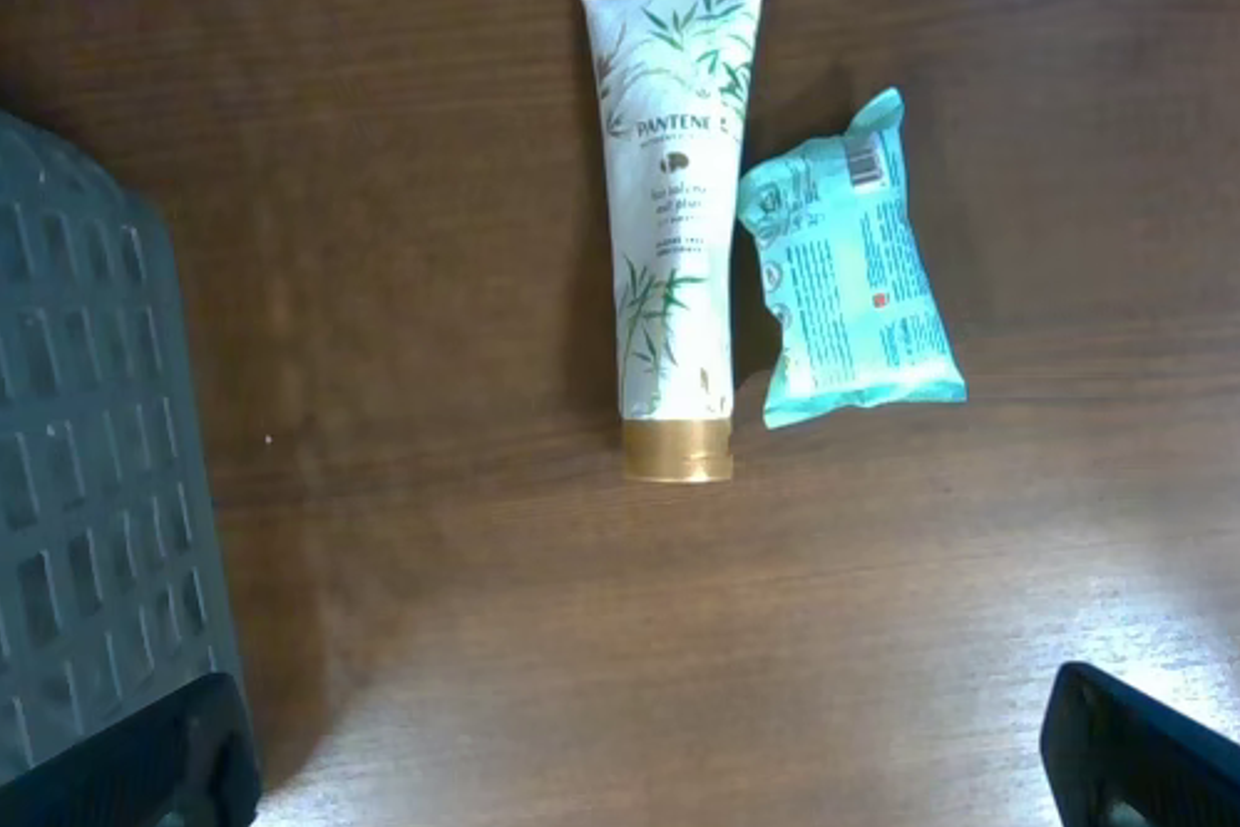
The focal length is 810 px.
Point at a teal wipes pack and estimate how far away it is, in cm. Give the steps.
Position in the image: (826, 214)
Edges: (828, 141), (865, 406)
Apparent span = sqrt((865 - 828)^2 + (406 - 141)^2) = 268 px
Actual span: about 11.2 cm
Distance = focal length * actual span / apparent span = 810 * 11.2 / 268 = 33.9 cm
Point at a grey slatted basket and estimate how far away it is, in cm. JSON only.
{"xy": [41, 579], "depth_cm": 24.3}
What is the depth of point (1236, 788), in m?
0.068
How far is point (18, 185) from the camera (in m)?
0.255
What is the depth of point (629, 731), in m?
0.403
